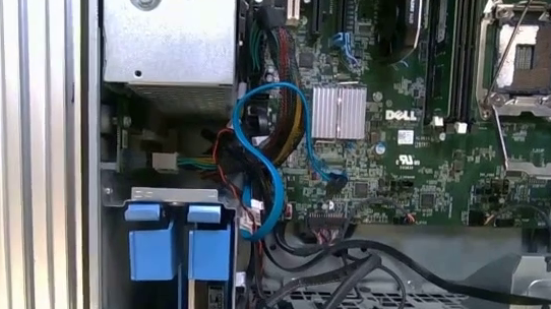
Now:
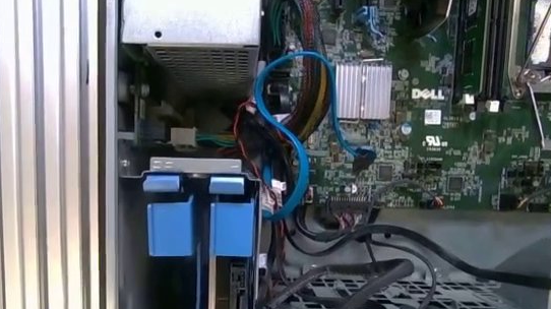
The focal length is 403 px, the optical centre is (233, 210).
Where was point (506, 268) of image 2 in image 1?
[474, 282]
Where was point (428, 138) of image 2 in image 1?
[401, 157]
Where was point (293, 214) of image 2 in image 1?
[272, 231]
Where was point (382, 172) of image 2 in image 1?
[358, 189]
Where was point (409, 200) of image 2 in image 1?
[383, 216]
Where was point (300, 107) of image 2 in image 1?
[276, 133]
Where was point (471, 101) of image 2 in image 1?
[440, 123]
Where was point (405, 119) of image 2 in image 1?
[379, 139]
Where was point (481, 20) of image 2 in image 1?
[449, 47]
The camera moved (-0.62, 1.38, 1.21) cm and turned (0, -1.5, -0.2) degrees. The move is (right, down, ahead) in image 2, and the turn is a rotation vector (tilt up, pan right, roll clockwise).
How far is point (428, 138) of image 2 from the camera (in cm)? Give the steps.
In image 1: (401, 157)
Lens distortion: small
Without the rotation = (401, 157) rotated by (0, 1.5, 0.2) degrees = (414, 157)
Disparity in y = 157 - 138 = 19 px
Pixels from centre = 157 - 210 = -53 px
Depth = (focal length * move down - pixels from centre * move ahead) / disparity = (403 * 1.38 - (-53) * 1.21) / 19 = (556.14 - (-64.13)) / 19 = 620.27 / 19 = 32.6 cm
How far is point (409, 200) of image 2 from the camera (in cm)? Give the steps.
In image 1: (383, 216)
Lens distortion: small
Without the rotation = (383, 216) rotated by (0, 1.5, 0.2) degrees = (395, 217)
Disparity in y = 217 - 200 = 17 px
Pixels from centre = 217 - 210 = 7 px
Depth = (focal length * move down - pixels from centre * move ahead) / disparity = (403 * 1.38 - 7 * 1.21) / 17 = (556.14 - 8.47) / 17 = 547.67 / 17 = 32.2 cm
